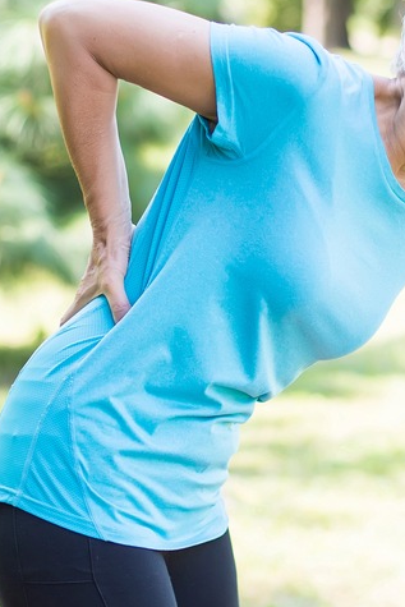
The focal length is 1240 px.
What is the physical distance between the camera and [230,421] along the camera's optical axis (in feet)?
5.60

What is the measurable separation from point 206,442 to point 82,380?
191mm

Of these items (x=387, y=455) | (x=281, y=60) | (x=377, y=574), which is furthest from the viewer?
(x=387, y=455)

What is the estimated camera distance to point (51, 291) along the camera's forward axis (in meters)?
5.85

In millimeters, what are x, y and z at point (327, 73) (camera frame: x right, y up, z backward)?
(161, 296, -1582)

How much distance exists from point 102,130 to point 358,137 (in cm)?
37

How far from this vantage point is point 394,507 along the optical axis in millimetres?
4775

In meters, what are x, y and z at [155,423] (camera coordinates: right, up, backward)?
(-0.06, -0.15, -1.59)

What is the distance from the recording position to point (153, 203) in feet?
5.56

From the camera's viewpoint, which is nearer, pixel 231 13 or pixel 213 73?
pixel 213 73

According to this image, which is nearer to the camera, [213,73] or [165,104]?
[213,73]

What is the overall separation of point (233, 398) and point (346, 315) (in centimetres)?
19

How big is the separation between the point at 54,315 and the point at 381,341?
2014 millimetres

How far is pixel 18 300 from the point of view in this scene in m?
6.02

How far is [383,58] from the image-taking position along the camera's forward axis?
25.1m

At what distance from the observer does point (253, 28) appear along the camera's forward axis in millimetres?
1634

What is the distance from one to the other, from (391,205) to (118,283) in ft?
1.28

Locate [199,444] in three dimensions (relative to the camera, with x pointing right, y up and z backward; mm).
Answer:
(-3, -186, -1649)

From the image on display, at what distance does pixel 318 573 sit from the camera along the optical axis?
420 centimetres

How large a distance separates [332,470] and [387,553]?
2.86 feet

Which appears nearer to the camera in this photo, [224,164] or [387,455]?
[224,164]

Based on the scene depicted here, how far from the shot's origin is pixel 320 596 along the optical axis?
4.04 m

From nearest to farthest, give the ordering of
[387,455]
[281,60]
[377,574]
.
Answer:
[281,60]
[377,574]
[387,455]
